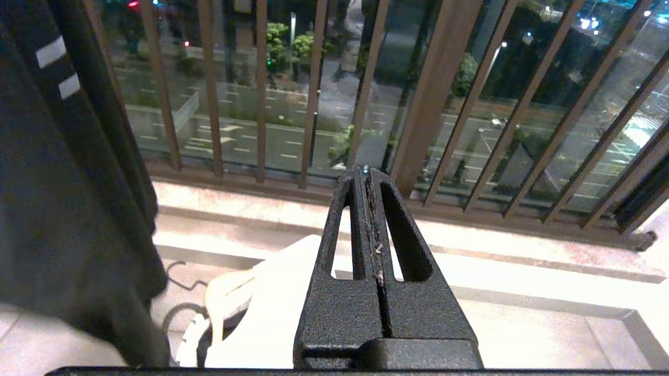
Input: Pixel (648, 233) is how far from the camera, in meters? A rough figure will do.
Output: About 1.03 m.
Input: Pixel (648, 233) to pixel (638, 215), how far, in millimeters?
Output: About 88 mm.
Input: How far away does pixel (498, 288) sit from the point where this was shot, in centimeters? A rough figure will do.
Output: About 116 cm.
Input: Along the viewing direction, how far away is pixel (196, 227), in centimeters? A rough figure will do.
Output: About 108 cm.
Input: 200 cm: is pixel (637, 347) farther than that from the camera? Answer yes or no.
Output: No.
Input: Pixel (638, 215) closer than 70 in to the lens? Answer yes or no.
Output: Yes.
